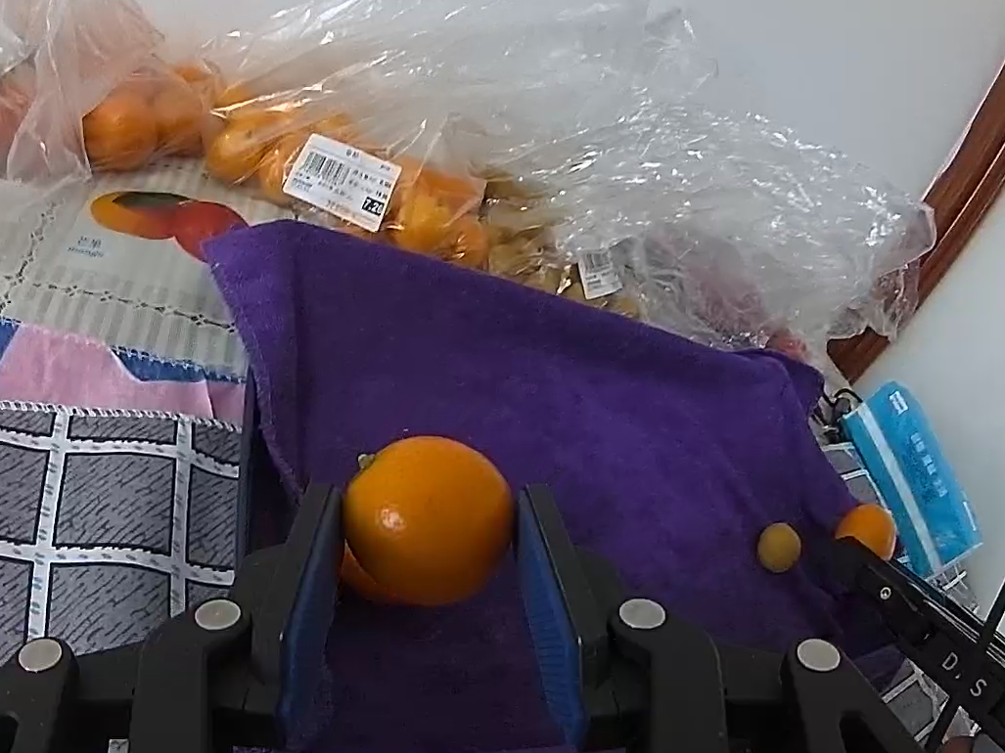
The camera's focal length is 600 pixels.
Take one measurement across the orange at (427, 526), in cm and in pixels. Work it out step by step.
Real span ≈ 3.5 cm
Edge pixels: (423, 608), (433, 436)
Apparent span = √((433 - 423)² + (608 - 436)²) = 172 px
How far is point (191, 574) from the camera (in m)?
0.155
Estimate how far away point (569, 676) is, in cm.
7.2
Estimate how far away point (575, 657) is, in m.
0.071
